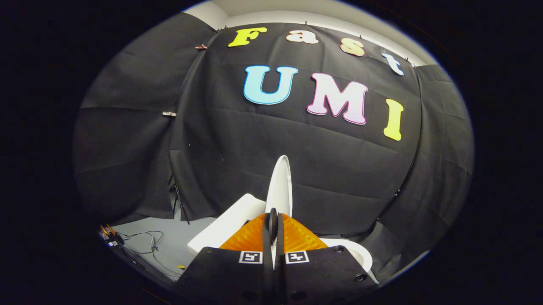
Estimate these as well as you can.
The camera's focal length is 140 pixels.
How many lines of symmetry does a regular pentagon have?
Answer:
Five
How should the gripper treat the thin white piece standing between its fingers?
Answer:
Hold it gently and move slowly
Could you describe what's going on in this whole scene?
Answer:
A gripper with orange fingers reaches toward some smooth white objects in a round, fisheye view. Behind them hangs a dark cloth backdrop decorated with colorful letters. Some cables lie off to the left side.
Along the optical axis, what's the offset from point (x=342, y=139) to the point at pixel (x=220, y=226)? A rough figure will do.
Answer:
-395 mm, approximately.
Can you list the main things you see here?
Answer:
Gripper, white objects, colorful letters, dark cloth, cables
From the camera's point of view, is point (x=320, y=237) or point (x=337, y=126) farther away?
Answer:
Point (x=320, y=237) is more distant.
